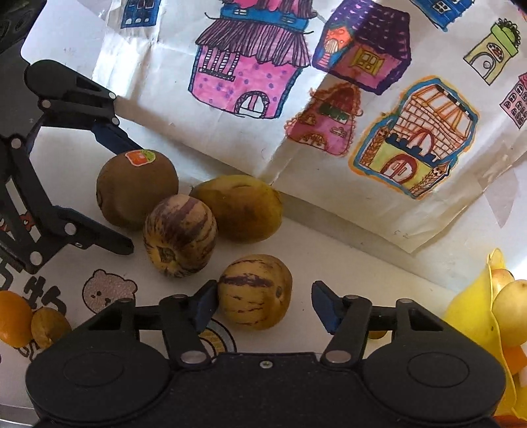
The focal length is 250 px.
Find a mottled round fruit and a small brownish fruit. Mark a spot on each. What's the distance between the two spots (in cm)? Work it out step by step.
Mottled round fruit: pixel (180, 230), depth ~ 13.1 cm
Small brownish fruit: pixel (255, 287), depth ~ 12.8 cm
Offset across the image ~ 5.1 cm
Depth offset = 13.1 - 12.8 = 0.3 cm
Distance = sqrt(offset across the image**2 + depth offset**2) = sqrt(5.1**2 + 0.3**2) = 5.1 cm
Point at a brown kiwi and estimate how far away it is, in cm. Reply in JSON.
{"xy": [134, 180], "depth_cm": 14.0}
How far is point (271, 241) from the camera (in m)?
0.213
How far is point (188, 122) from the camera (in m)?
0.172
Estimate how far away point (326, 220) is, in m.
0.232
